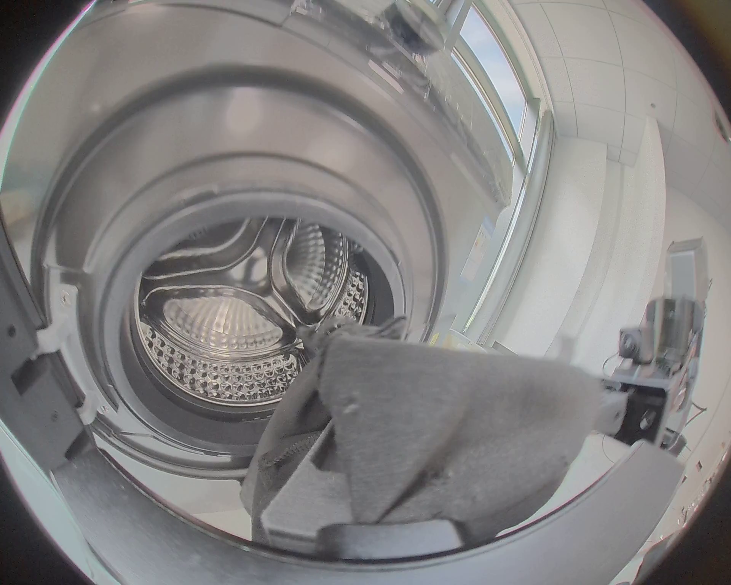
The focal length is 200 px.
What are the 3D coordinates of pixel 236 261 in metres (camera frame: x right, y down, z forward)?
(-0.264, -0.065, 0.360)

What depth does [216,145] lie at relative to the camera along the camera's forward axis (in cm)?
8.1

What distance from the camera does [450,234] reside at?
229 mm

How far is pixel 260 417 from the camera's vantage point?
0.835 feet

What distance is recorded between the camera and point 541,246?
157.8 cm

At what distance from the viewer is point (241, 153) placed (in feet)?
0.300

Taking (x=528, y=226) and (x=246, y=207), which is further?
(x=528, y=226)

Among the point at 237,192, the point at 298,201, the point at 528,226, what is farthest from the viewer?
the point at 528,226

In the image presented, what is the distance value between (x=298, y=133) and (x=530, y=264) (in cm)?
237.5

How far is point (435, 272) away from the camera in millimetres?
250

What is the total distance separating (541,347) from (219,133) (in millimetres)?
2578

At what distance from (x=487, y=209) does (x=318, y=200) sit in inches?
10.18

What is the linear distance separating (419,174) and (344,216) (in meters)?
0.085

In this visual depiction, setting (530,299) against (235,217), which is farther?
(530,299)

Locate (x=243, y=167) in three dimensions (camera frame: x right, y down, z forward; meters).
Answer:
(-0.074, -0.076, 0.096)

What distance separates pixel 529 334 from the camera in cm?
171.8

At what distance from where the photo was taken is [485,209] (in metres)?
0.252

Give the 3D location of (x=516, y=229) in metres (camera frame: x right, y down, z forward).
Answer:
(1.524, -0.639, 1.638)

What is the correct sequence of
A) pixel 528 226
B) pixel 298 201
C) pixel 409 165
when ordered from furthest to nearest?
pixel 528 226 > pixel 409 165 > pixel 298 201

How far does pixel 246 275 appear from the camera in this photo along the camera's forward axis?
0.386 m

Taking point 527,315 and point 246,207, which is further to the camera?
point 527,315

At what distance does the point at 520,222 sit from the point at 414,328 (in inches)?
84.27

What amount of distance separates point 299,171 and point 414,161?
101mm
